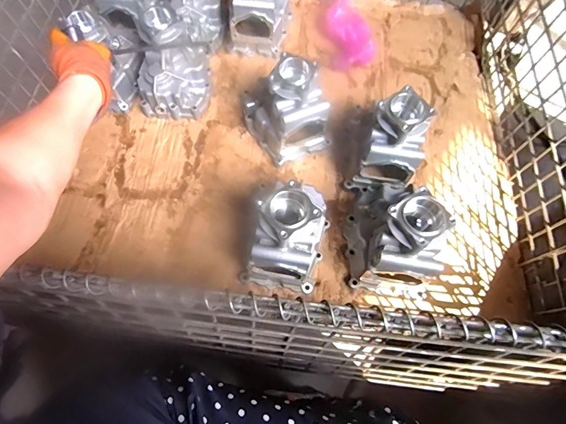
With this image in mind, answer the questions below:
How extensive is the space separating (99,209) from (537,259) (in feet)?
3.159

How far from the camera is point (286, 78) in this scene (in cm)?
77.8

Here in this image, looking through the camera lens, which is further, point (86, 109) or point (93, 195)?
point (93, 195)

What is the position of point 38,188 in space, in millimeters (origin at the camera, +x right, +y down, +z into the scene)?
(-218, -21, 298)

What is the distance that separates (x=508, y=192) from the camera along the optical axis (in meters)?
0.858

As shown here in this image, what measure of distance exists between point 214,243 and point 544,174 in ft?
2.323

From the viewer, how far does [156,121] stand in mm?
915

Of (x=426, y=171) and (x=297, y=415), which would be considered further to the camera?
(x=426, y=171)

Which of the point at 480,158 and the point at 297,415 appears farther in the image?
the point at 480,158

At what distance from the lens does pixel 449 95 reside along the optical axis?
98.6 cm

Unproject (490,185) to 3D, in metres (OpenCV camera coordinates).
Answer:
(0.491, -0.062, 0.863)

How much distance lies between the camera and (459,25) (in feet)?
3.503

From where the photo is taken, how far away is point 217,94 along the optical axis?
3.145ft

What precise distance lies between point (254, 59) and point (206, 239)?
21.89 inches

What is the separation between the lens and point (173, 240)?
2.588 feet

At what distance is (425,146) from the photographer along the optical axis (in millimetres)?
911

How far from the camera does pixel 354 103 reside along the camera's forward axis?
0.939m

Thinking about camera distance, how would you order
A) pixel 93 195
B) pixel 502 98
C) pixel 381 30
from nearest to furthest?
1. pixel 93 195
2. pixel 502 98
3. pixel 381 30

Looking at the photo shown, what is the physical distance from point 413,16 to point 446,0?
0.108 m

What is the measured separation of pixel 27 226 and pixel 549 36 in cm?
100.7

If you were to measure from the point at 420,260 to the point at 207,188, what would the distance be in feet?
1.636

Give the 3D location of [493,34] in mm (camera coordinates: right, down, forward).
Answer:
(572, -486, 995)

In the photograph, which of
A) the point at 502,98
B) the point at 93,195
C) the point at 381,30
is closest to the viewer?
the point at 93,195
